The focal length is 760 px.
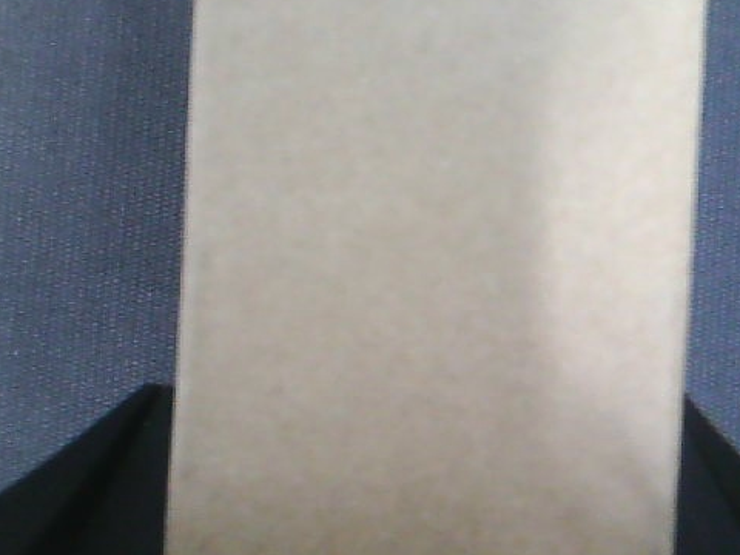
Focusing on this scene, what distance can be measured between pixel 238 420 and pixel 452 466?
0.069 feet

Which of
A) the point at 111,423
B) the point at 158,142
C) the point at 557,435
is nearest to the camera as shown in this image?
the point at 557,435

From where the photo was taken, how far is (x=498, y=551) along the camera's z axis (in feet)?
0.240

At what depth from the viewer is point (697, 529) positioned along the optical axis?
8.2 centimetres

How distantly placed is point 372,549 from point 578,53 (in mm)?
52

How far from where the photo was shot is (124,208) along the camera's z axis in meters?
0.230

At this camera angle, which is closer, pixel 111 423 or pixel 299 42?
pixel 299 42

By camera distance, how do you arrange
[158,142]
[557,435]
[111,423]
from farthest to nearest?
1. [158,142]
2. [111,423]
3. [557,435]

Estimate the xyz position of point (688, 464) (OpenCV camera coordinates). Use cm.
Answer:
(3.7, 2.2, 8.9)

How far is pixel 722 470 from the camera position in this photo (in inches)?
3.46

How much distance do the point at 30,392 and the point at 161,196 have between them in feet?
0.227

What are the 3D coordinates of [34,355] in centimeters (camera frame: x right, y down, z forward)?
(-9.9, 2.3, 23.3)

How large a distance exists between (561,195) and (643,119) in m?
0.011

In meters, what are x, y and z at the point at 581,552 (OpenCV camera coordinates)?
(0.020, 0.026, 0.074)

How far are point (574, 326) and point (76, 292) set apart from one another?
7.54 inches

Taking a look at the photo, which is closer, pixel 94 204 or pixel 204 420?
pixel 204 420

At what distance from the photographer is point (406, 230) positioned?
0.074m

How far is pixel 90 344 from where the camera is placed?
232 mm

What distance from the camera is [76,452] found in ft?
0.300

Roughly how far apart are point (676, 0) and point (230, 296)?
5.3cm

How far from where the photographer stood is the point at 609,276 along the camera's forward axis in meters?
0.073

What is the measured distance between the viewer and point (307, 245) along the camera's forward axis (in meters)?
0.075

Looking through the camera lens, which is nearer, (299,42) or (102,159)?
(299,42)
